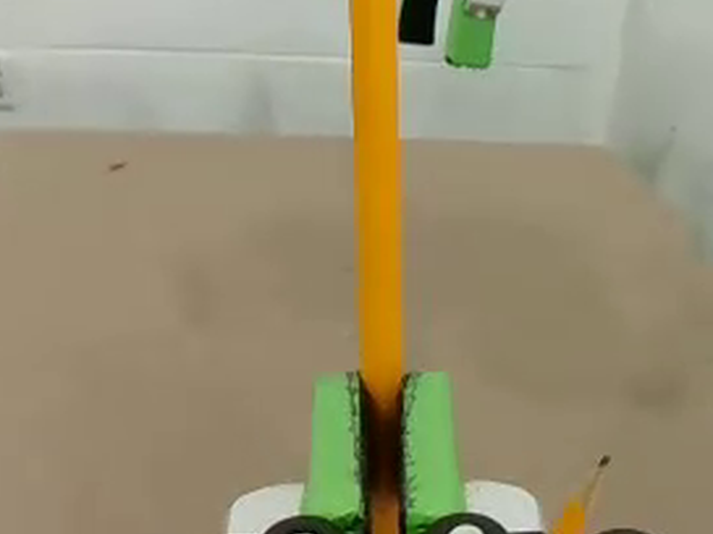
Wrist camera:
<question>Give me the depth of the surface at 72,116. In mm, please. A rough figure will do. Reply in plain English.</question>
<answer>1765 mm from the camera.</answer>
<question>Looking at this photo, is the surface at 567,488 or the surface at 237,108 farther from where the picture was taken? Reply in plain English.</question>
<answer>That's the surface at 237,108.</answer>
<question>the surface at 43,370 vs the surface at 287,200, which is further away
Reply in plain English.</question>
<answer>The surface at 287,200 sits farther back.</answer>
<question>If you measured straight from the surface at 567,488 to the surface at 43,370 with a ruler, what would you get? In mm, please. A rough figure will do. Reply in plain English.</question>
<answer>Straight line: 292 mm.</answer>
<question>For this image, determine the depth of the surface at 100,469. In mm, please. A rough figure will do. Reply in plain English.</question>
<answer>The depth is 453 mm.</answer>
